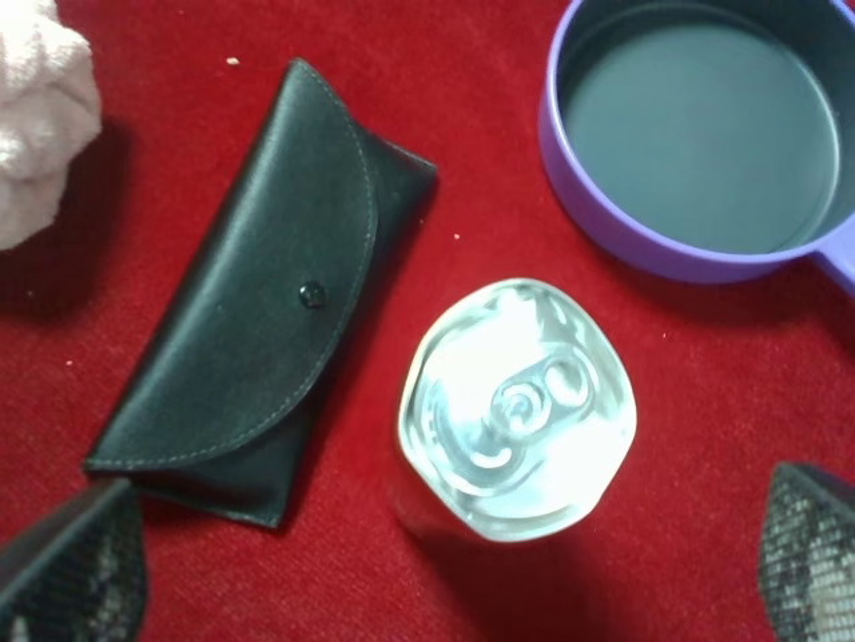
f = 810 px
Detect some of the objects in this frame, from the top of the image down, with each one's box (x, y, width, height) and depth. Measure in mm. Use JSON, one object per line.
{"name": "purple pan", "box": [538, 0, 317, 294], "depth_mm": 367}
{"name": "pink fabric scrunchie", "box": [0, 0, 100, 250], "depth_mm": 299}
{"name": "black leather glasses case", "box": [86, 60, 350, 467], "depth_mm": 288}
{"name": "silver soda can", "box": [391, 278, 245, 265], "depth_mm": 177}

